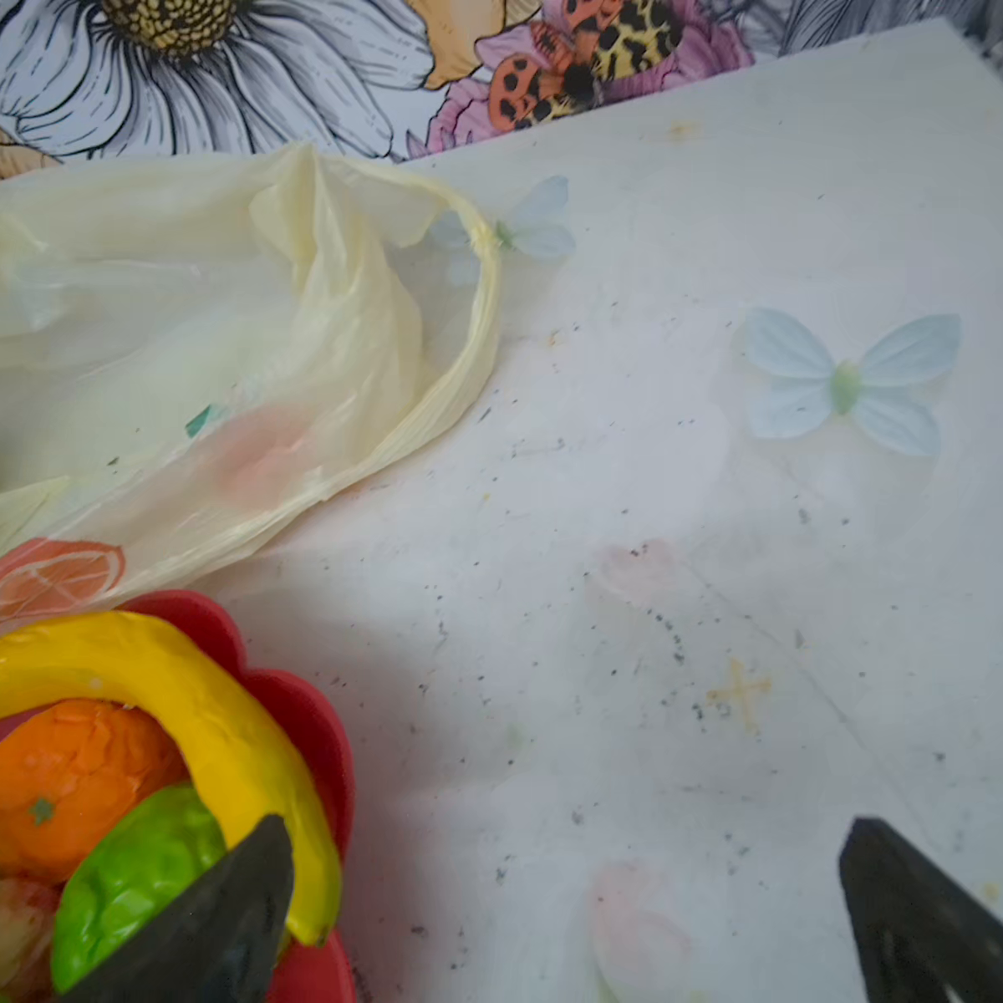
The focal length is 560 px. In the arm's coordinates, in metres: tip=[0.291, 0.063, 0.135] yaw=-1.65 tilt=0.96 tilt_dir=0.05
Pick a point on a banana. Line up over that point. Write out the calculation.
Banana: at (108, 656)
Spot straight below the gripper: (629, 849)
Offset right in the picture ≈ -0.164 m
Offset up in the picture ≈ 0.055 m
Picture right, in the arm's axes = (cos(yaw), sin(yaw)) = (cos(-1.65), sin(-1.65)) = (-0.079, -0.997)
Picture up, in the arm's axes = (-sin(yaw), cos(yaw)) = (0.997, -0.079)
Move = offset right × picture right + offset up × picture up = -0.164 × (-0.079, -0.997) + 0.055 × (0.997, -0.079) = (0.068, 0.159) m
New position = tip + move = (0.291, 0.063) + (0.068, 0.159) = (0.359, 0.222) m
Length of the move = √(0.068² + 0.159²) = 0.173 m
Lined up already (within 0.02 m)? 0.173 ≥ 0.02, so no
